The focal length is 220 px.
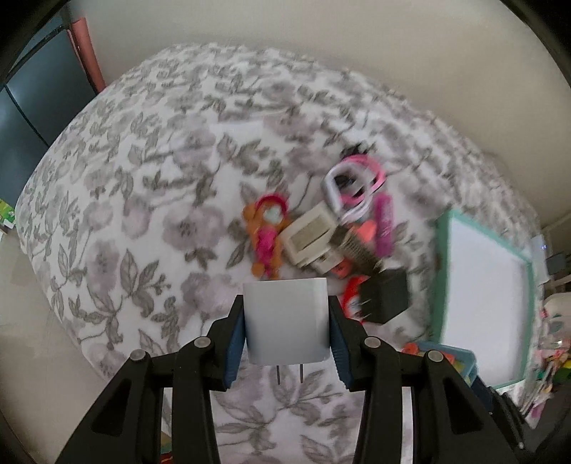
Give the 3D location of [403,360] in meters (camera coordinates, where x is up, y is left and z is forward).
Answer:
(-0.045, -0.046, 0.068)

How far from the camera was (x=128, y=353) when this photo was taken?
0.561 ft

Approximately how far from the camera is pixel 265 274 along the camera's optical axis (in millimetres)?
200

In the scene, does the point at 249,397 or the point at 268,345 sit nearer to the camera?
the point at 268,345

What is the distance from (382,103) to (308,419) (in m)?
0.497

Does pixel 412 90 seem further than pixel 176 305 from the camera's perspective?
Yes

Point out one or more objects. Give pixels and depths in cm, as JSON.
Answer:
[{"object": "white plug adapter", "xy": [286, 319], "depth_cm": 9.9}]

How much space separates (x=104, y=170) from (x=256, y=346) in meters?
0.347

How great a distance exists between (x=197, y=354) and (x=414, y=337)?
0.231 m

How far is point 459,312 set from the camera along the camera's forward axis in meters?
0.207

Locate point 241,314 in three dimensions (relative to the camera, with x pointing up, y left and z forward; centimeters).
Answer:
(-3.3, 2.1, 10.0)

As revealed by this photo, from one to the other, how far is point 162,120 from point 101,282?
0.266 meters

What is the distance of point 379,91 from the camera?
0.338m

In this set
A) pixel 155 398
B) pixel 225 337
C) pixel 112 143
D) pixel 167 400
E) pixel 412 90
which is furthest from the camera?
pixel 412 90

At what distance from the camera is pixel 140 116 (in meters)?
0.283

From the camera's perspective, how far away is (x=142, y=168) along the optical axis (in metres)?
0.244

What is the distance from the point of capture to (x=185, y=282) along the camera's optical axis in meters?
0.203

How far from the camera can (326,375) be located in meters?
0.184
